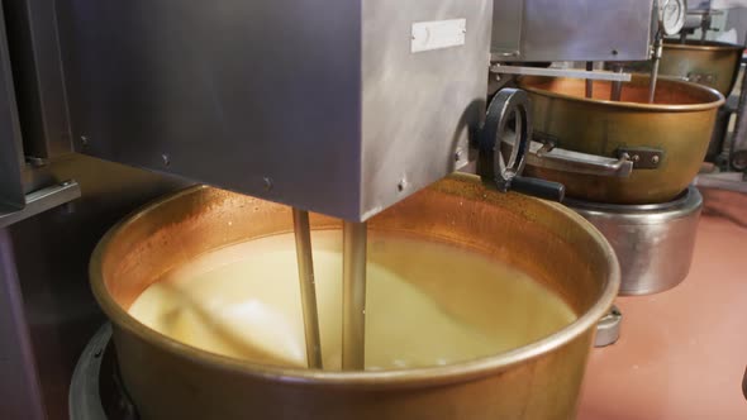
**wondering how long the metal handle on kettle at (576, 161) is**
That's around 0.30 meters.

